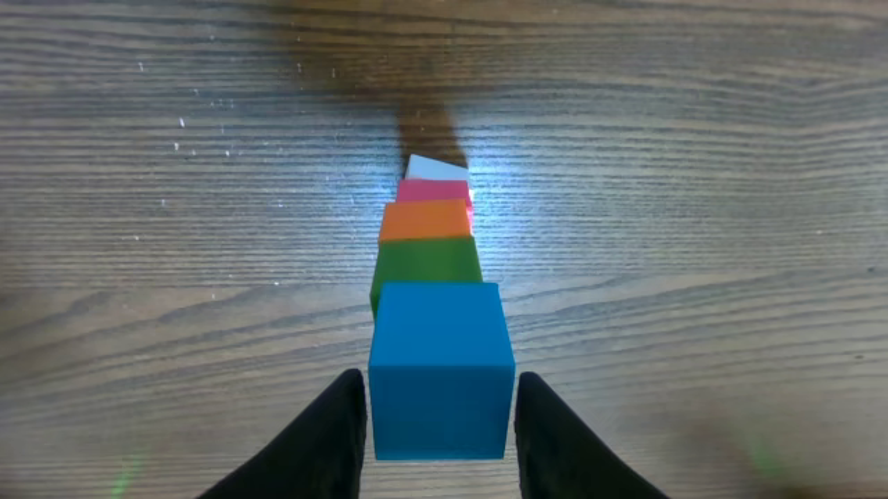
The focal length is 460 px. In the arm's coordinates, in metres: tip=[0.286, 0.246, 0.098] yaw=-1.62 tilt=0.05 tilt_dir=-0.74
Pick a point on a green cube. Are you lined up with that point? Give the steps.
Green cube: at (426, 261)
Where the gripper would land: (443, 393)
Gap right in the picture ≈ -0.004 m
Gap up in the picture ≈ 0.018 m
Picture right, in the arm's axes = (cos(yaw), sin(yaw)) = (cos(-1.62), sin(-1.62)) = (-0.049, -0.999)
Picture up, in the arm's axes = (-sin(yaw), cos(yaw)) = (0.999, -0.049)
Move = gap right * picture right + gap up * picture up = -0.004 * (-0.049, -0.999) + 0.018 * (0.999, -0.049) = (0.018, 0.003) m
Target = tip + move = (0.286, 0.246) + (0.018, 0.003) = (0.304, 0.249) m
Distance to move = sqrt(0.018^2 + 0.003^2) = 0.018 m
Lined up (within 0.02 m)? 0.018 < 0.02, so yes
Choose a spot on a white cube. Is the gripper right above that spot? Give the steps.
White cube: at (436, 168)
Where the gripper would land: (443, 393)
Gap right in the picture ≈ -0.001 m
Gap up in the picture ≈ 0.020 m
Picture right, in the arm's axes = (cos(yaw), sin(yaw)) = (cos(-1.62), sin(-1.62)) = (-0.049, -0.999)
Picture up, in the arm's axes = (-sin(yaw), cos(yaw)) = (0.999, -0.049)
Move = gap right * picture right + gap up * picture up = -0.001 * (-0.049, -0.999) + 0.020 * (0.999, -0.049) = (0.020, 0.000) m
Target = tip + move = (0.286, 0.246) + (0.020, 0.000) = (0.306, 0.246) m
Distance to move = sqrt(0.020^2 + 0.000^2) = 0.02000 m
Lined up (within 0.02 m)? 0.02000 >= 0.02, so no
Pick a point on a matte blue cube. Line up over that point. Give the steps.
Matte blue cube: at (440, 368)
Where the gripper would land: (443, 393)
Gap right in the picture ≈ -0.001 m
Gap up in the picture ≈ 0.018 m
Picture right, in the arm's axes = (cos(yaw), sin(yaw)) = (cos(-1.62), sin(-1.62)) = (-0.049, -0.999)
Picture up, in the arm's axes = (-sin(yaw), cos(yaw)) = (0.999, -0.049)
Move = gap right * picture right + gap up * picture up = -0.001 * (-0.049, -0.999) + 0.018 * (0.999, -0.049) = (0.018, 0.000) m
Target = tip + move = (0.286, 0.246) + (0.018, 0.000) = (0.304, 0.246) m
Distance to move = sqrt(0.018^2 + 0.000^2) = 0.018 m
Lined up already (within 0.02 m)? 0.018 < 0.02, so yes
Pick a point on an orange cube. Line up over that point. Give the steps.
Orange cube: at (425, 219)
Where the gripper would land: (443, 393)
Gap right in the picture ≈ -0.004 m
Gap up in the picture ≈ 0.022 m
Picture right, in the arm's axes = (cos(yaw), sin(yaw)) = (cos(-1.62), sin(-1.62)) = (-0.049, -0.999)
Picture up, in the arm's axes = (-sin(yaw), cos(yaw)) = (0.999, -0.049)
Move = gap right * picture right + gap up * picture up = -0.004 * (-0.049, -0.999) + 0.022 * (0.999, -0.049) = (0.022, 0.003) m
Target = tip + move = (0.286, 0.246) + (0.022, 0.003) = (0.308, 0.249) m
Distance to move = sqrt(0.022^2 + 0.003^2) = 0.022 m
Lined up already (within 0.02 m)? 0.022 >= 0.02, so no
